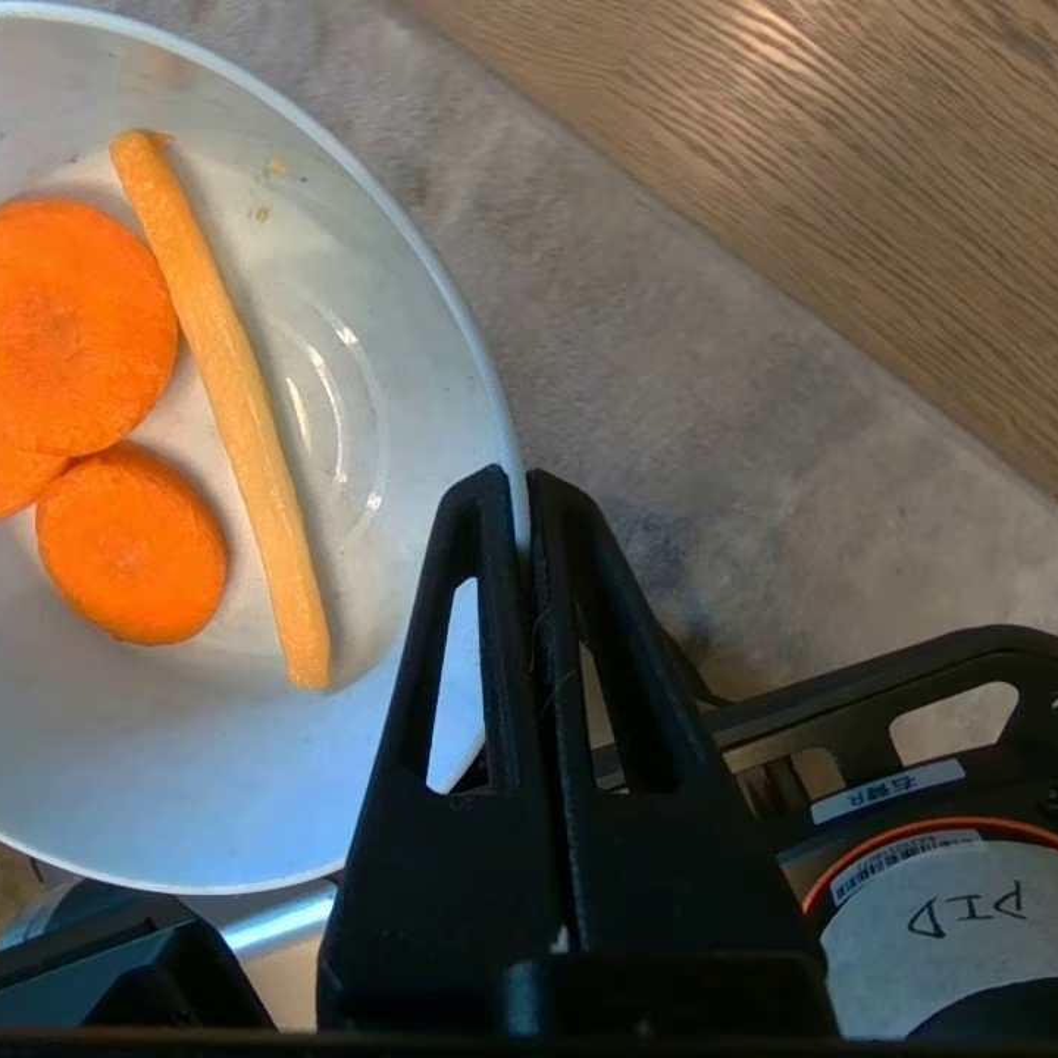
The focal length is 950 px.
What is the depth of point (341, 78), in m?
0.699
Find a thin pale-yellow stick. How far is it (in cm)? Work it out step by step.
Location: (174, 232)
Endpoints: (140, 130), (328, 681)
Apparent size = √((328 - 140)² + (681 - 130)²) = 582 px
Real size ≈ 9.0 cm
Distance from the camera = focal length × real size / apparent size = 950 × 9.0 / 582 = 14.7 cm
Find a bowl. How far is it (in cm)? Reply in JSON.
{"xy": [140, 761], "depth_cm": 15.6}
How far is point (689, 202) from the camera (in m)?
0.698
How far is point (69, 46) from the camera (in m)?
0.112
